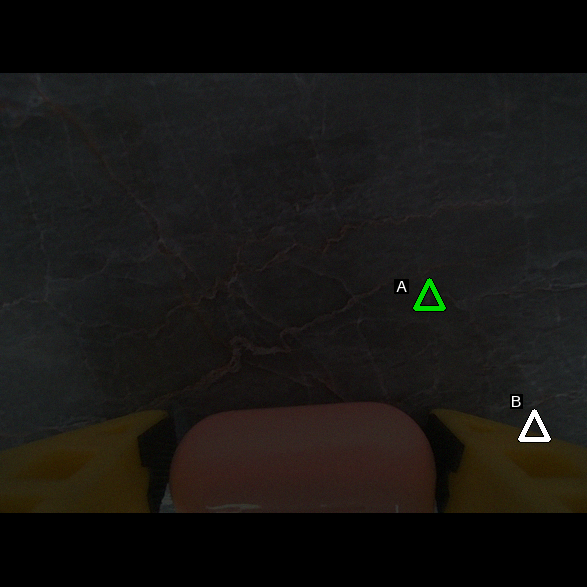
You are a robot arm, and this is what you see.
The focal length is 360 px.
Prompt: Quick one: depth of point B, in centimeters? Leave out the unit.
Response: 9.2

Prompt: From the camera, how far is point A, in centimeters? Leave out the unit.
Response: 8.2

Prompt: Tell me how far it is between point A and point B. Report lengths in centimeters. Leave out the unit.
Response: 4.7

